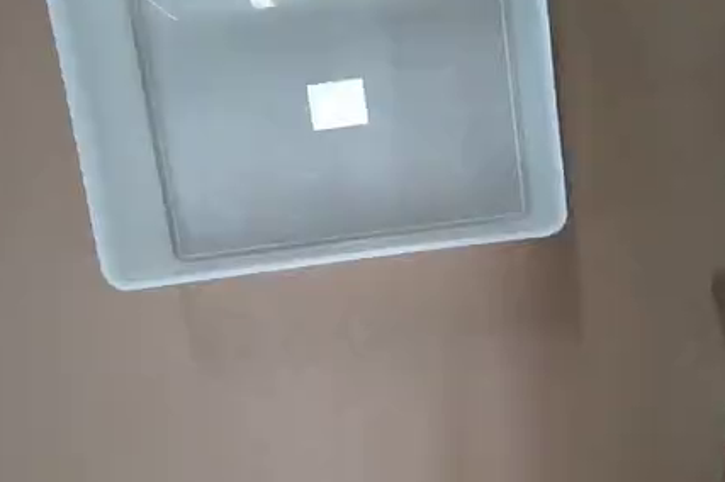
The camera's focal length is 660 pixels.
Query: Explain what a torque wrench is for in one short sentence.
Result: A torque wrench tightens a bolt or nut to a set torque.
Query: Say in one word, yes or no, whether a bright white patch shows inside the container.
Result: Yes
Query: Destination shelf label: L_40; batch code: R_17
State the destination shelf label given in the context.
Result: The destination shelf label is L_40.
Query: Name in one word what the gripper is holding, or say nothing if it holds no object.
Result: Nothing
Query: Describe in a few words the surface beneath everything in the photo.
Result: A plain brownish surface
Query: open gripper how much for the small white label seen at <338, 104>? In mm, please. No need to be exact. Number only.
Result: 47
